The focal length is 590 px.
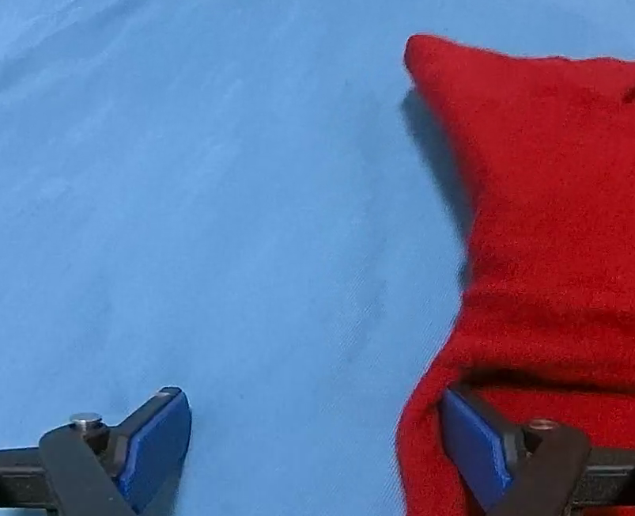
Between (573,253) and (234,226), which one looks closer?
(573,253)

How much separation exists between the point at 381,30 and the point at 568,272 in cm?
19.2

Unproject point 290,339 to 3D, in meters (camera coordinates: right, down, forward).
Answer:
(-0.007, 0.022, 0.158)

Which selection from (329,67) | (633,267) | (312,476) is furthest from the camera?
(329,67)

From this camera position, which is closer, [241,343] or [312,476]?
[312,476]

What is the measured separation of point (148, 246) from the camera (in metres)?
0.184

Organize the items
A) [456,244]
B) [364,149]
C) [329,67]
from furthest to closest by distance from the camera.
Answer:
1. [329,67]
2. [364,149]
3. [456,244]

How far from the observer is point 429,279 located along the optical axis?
171mm

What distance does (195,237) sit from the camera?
18.6 centimetres

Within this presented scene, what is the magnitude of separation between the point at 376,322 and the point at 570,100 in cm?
13.1

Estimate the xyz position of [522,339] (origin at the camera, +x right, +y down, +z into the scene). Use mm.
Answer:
(53, 21, 144)

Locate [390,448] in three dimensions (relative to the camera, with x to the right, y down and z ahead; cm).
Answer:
(1.7, 4.5, 13.4)

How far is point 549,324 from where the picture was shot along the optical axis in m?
0.146

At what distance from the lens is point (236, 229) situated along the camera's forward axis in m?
0.189

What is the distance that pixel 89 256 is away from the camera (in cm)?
18.2

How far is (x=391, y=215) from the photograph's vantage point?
7.51 inches

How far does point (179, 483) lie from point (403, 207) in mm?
113

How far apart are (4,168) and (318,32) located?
17.1 centimetres

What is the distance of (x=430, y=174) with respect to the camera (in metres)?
0.206

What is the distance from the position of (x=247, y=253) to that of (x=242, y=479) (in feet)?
0.242

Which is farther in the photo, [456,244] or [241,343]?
[456,244]

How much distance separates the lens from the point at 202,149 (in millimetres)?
222

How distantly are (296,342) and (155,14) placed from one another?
0.254 meters
